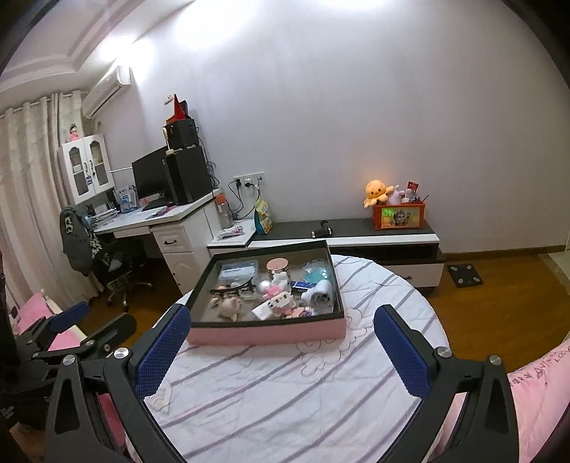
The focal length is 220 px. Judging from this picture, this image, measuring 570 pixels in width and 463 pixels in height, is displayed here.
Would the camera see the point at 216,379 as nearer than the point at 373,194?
Yes

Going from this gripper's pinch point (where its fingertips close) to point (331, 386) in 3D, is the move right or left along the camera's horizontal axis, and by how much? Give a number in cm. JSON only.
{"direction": "right", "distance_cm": 6.7}

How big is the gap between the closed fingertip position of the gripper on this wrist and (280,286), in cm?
25.7

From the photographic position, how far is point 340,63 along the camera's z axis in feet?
3.285

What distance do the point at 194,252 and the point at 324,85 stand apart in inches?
53.35

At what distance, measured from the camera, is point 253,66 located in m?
1.132

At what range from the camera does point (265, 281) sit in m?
0.418

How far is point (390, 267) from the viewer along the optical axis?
115.2 cm

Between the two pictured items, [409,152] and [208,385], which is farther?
[409,152]

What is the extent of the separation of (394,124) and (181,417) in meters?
1.597

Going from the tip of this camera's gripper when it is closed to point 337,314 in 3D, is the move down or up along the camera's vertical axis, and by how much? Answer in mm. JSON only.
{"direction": "down", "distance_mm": 65}

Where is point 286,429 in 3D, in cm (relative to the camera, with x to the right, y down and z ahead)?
(0.7, 22.6, 19.8)

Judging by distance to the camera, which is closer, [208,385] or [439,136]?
[208,385]

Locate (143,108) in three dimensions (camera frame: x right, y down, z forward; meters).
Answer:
(-1.259, -1.255, 1.441)

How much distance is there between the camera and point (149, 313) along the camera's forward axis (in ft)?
5.002

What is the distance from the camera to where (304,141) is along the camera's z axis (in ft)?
4.352

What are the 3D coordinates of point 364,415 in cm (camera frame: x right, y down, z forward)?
(10.2, 20.8, 19.2)

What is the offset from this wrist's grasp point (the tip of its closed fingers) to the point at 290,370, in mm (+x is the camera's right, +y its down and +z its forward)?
(13, 147, 153)

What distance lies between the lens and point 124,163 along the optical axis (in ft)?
5.835

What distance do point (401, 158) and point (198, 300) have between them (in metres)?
1.405

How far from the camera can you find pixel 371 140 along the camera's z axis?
3.950 ft

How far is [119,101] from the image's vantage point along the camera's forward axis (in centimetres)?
144.7

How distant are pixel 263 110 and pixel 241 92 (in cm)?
21.8

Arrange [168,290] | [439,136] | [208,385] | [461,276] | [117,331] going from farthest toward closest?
[168,290]
[461,276]
[439,136]
[208,385]
[117,331]

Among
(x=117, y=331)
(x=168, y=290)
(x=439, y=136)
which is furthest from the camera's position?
(x=168, y=290)

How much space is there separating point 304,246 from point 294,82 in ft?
4.038

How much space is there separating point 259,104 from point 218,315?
1.380 metres
